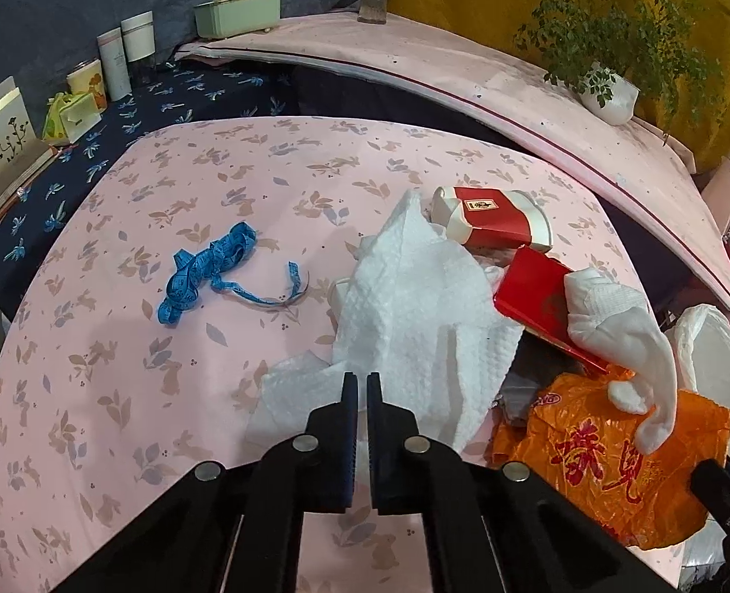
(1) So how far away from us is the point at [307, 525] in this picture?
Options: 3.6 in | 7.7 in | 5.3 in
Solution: 5.3 in
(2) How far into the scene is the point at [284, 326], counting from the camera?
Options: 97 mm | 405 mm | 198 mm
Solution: 198 mm
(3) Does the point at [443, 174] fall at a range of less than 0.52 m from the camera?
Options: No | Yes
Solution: Yes
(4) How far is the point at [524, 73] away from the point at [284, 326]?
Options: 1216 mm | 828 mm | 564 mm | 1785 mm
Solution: 828 mm
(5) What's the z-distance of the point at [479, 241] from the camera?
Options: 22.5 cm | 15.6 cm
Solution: 22.5 cm
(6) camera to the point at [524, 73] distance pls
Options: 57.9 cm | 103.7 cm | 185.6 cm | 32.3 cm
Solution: 57.9 cm
